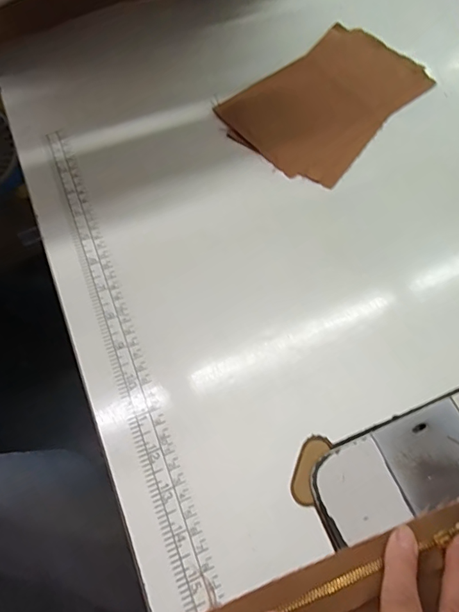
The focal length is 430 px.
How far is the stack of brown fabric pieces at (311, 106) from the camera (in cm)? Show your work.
Opposite edges: (261, 156), (379, 39)
Real size ≈ 16.6 cm
Size in pixels = √((379 − 261)² + (156 − 39)²) = 166 px
Depth = focal length × real size / size in pixels = 430 × 16.6 / 166 = 43.0 cm
